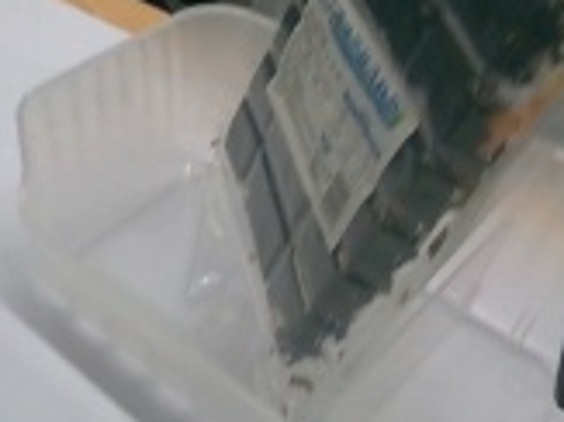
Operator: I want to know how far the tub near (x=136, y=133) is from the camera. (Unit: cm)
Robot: 36.5 centimetres
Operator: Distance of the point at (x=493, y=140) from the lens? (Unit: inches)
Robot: 8.5 inches
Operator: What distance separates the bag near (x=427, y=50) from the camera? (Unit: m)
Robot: 0.233 metres
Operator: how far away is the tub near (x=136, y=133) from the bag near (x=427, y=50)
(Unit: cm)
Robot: 17.4 centimetres
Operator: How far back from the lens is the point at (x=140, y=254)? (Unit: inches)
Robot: 14.3 inches
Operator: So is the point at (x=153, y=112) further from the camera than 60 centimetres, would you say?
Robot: No
